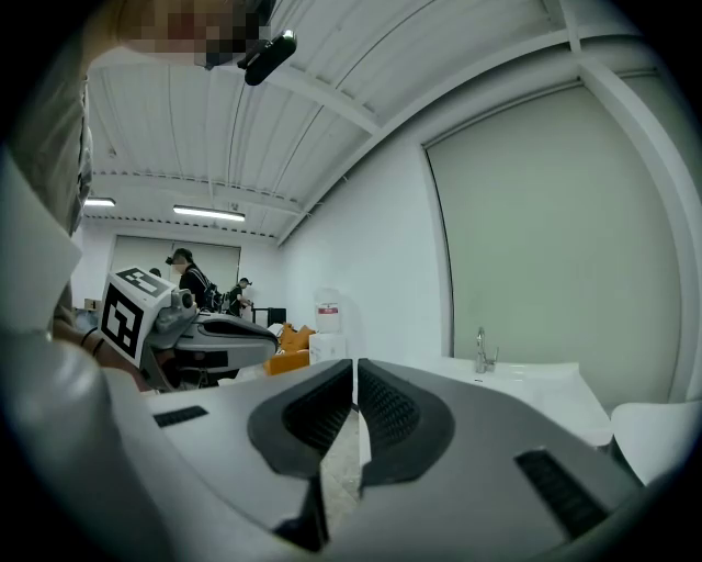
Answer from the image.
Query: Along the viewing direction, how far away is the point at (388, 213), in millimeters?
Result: Looks like 1379mm.
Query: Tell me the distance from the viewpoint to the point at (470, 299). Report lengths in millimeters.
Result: Roughly 964mm from the viewpoint.
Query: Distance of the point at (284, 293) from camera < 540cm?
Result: yes
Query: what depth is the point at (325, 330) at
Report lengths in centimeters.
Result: Roughly 169cm from the viewpoint.
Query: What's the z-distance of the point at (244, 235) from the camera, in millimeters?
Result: That's 3925mm.
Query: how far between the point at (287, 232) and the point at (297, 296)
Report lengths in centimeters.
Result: They're about 156cm apart.
